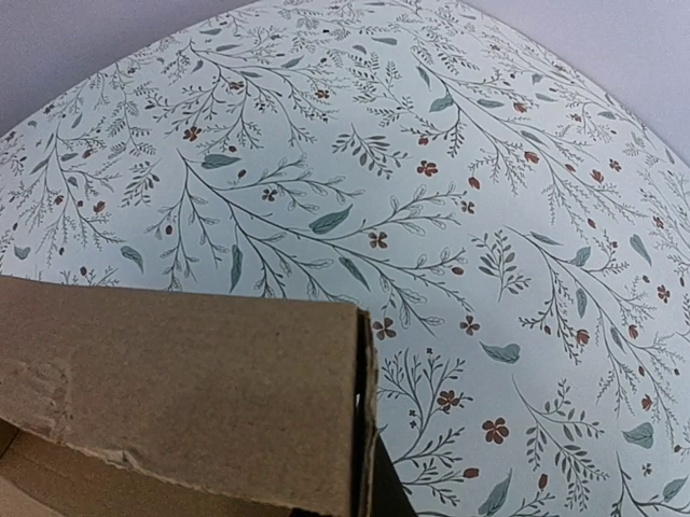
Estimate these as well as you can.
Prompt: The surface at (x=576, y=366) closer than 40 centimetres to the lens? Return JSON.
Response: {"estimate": true}

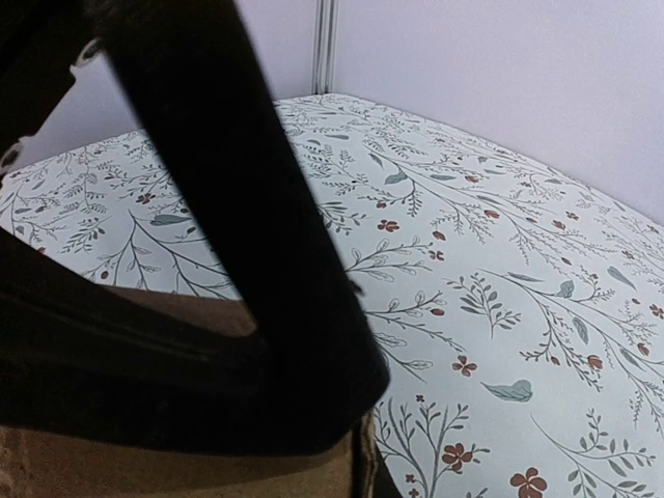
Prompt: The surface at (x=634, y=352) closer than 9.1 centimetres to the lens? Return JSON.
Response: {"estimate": false}

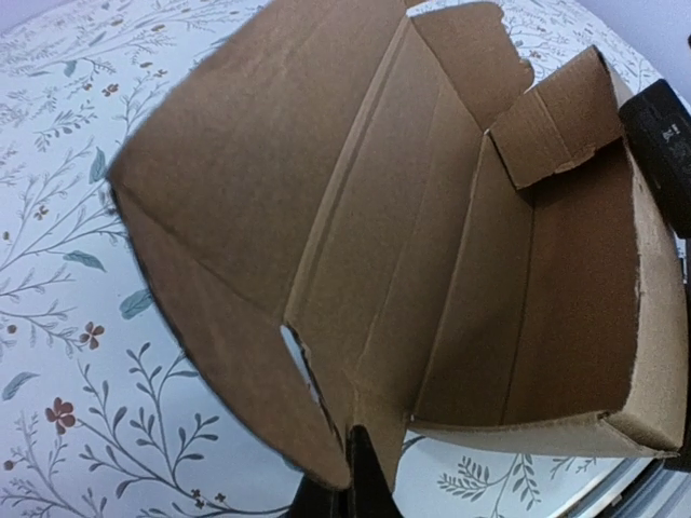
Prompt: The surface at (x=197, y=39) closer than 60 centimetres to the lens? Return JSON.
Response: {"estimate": true}

